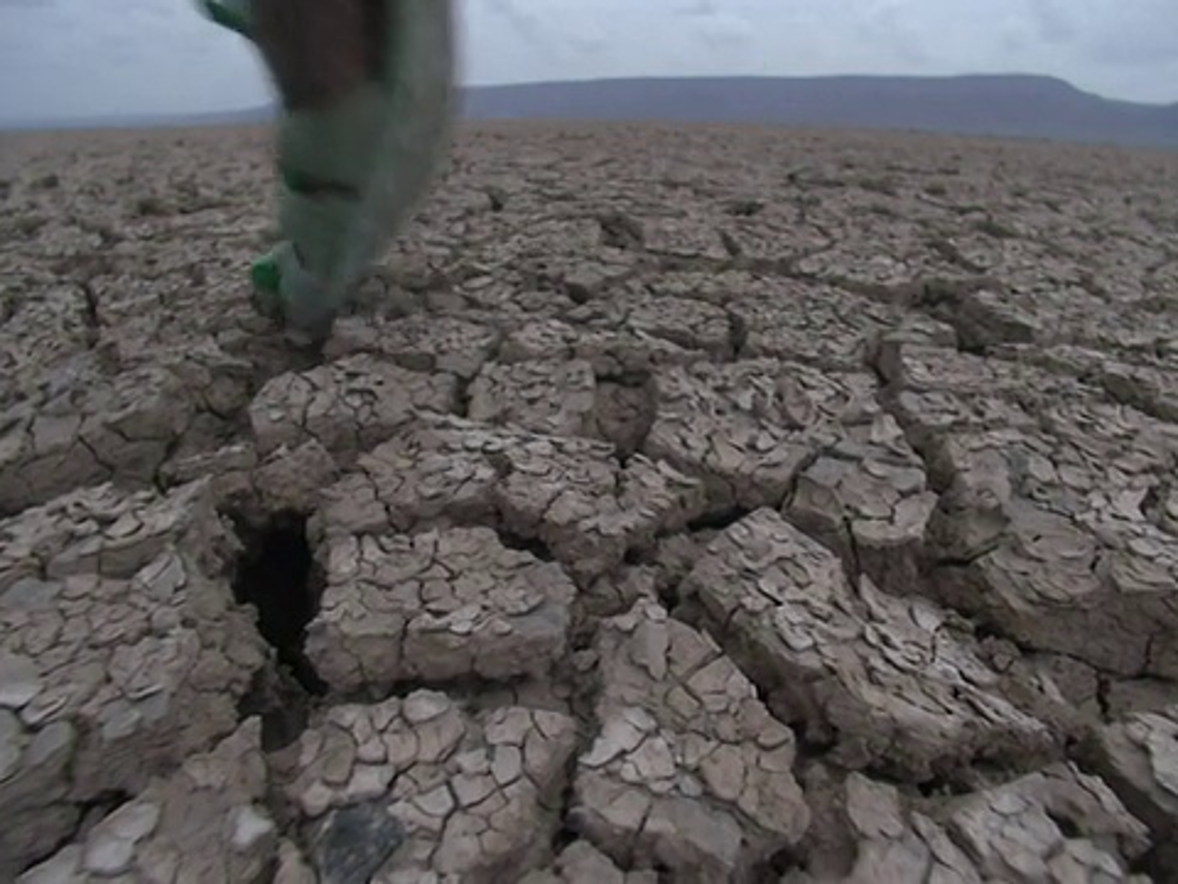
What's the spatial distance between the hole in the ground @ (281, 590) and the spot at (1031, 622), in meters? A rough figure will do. approx. 0.52 m
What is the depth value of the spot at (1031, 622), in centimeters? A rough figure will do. approx. 60 cm
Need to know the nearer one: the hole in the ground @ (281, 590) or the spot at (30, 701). the spot at (30, 701)
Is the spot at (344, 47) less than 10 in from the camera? no
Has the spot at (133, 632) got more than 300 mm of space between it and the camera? yes
